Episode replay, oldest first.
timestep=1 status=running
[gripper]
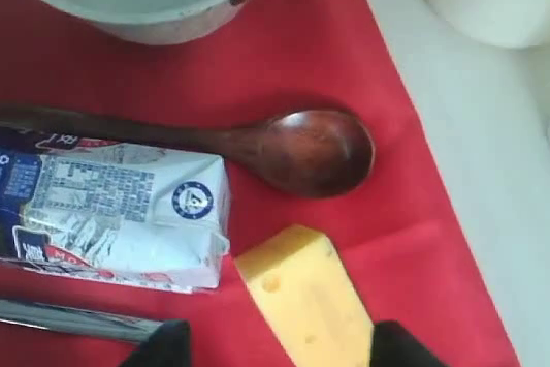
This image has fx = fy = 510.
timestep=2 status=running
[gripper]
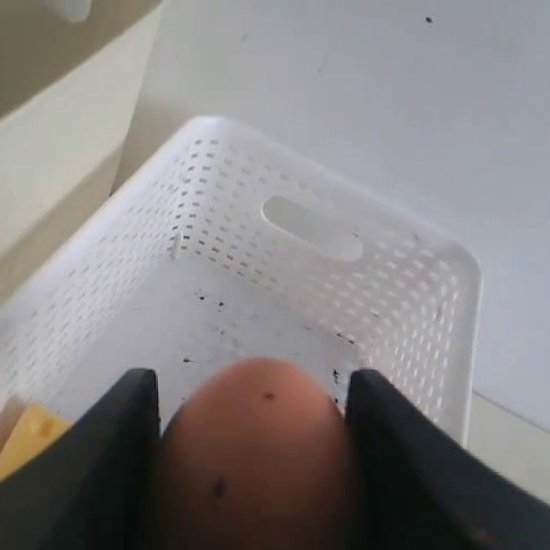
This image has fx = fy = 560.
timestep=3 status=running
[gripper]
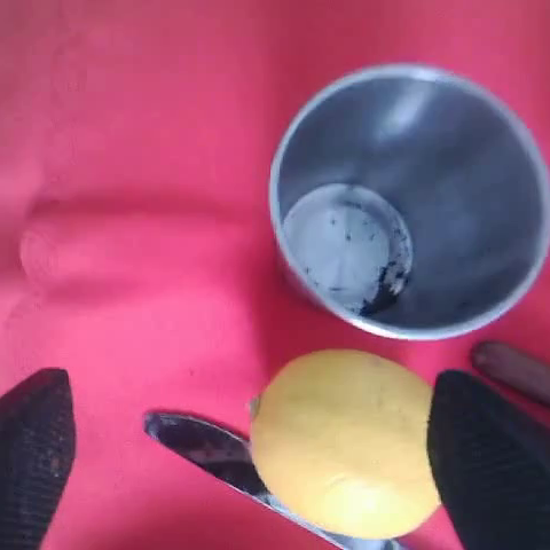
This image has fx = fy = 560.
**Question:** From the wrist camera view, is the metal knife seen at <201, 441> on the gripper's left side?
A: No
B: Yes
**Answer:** B

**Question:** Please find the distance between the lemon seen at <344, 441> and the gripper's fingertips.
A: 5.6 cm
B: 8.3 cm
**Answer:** A

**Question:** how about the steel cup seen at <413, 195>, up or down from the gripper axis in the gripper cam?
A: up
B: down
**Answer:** A

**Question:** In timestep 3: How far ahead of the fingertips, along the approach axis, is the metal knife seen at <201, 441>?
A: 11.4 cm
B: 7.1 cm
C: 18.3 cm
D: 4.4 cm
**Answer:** B

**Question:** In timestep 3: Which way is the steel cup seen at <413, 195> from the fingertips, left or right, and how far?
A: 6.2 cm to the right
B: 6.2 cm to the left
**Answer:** A

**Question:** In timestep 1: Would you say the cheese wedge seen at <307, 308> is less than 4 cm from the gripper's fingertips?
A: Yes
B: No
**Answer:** B

